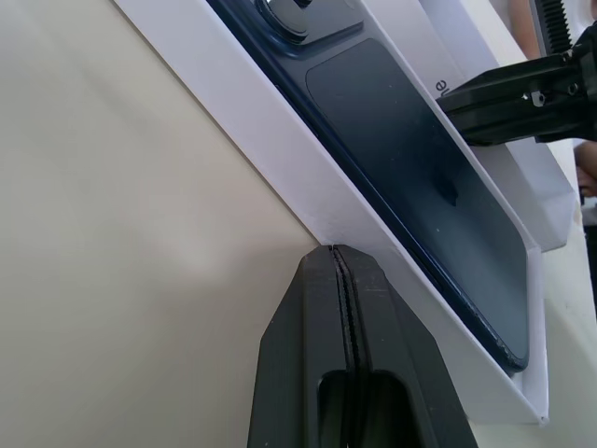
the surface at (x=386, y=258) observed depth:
94 mm
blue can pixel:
blue can not visible
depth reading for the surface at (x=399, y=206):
95 mm
